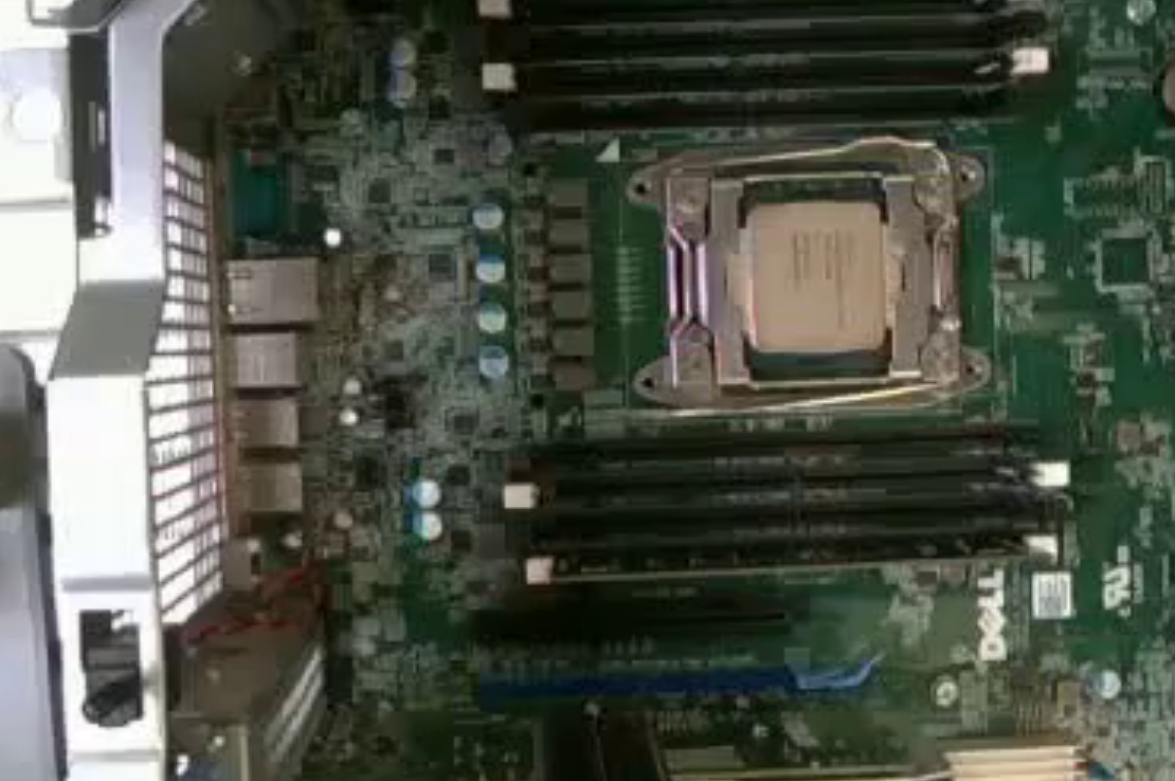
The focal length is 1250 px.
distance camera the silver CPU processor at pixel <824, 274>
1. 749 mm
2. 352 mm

2

